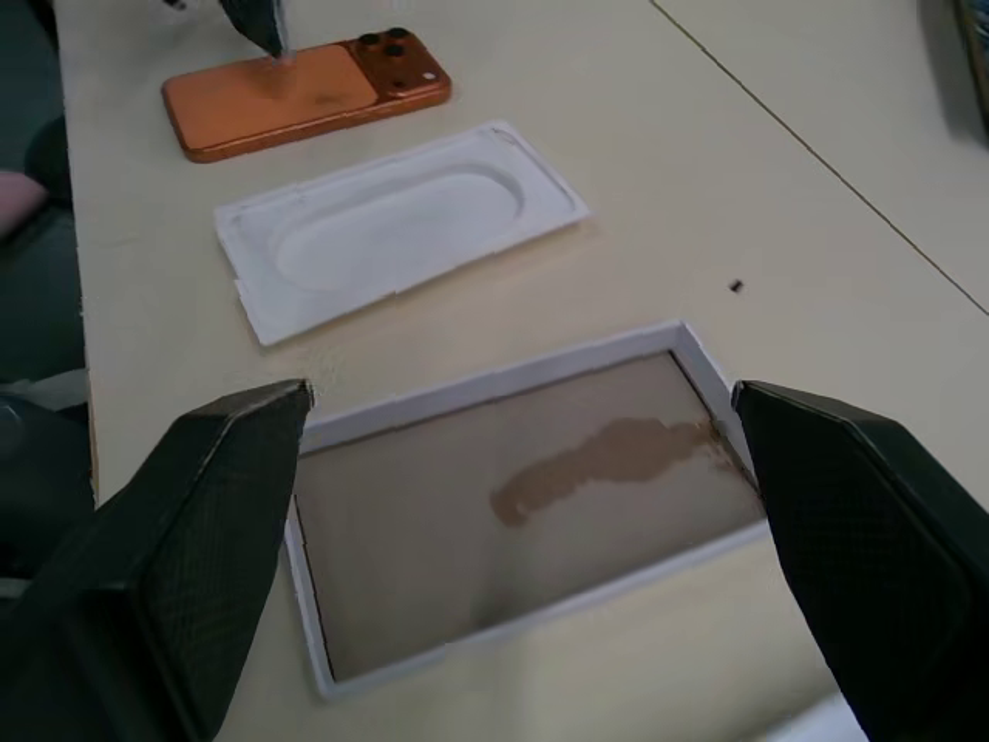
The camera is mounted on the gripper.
Along its longest axis, how long is the white insert at (328, 246)? Give it in millimetres. No need to be exact. Just the number.
178

which of the lid at (881, 537) and the white insert at (328, 246) does the camera see from farther away
white insert

